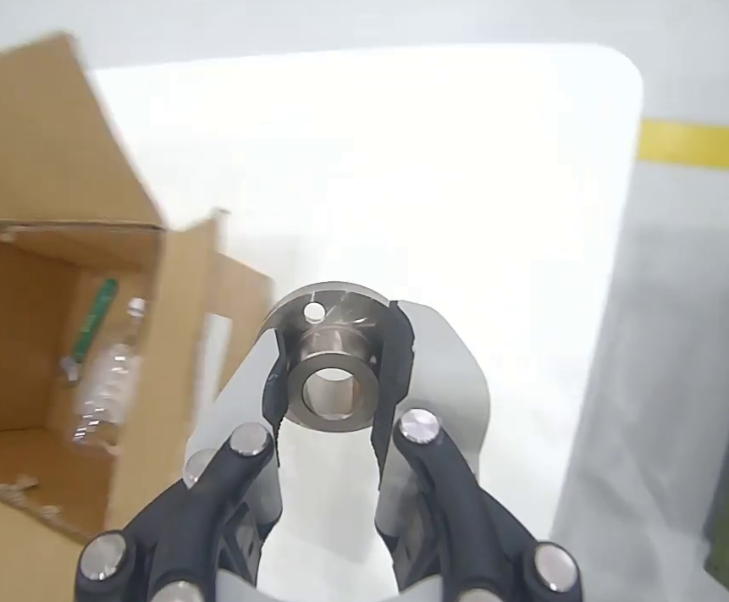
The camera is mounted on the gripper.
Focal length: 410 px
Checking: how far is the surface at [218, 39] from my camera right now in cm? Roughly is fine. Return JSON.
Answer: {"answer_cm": 138}
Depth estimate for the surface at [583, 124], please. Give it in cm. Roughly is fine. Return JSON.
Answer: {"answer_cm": 37}
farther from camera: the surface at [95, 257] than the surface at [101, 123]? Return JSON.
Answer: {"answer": true}
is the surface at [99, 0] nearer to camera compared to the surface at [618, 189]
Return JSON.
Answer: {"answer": false}
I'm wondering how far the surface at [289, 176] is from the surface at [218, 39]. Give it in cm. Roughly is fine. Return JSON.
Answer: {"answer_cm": 126}
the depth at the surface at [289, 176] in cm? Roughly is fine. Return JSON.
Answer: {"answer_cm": 45}
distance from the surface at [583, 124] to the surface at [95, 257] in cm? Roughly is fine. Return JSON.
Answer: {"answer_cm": 50}
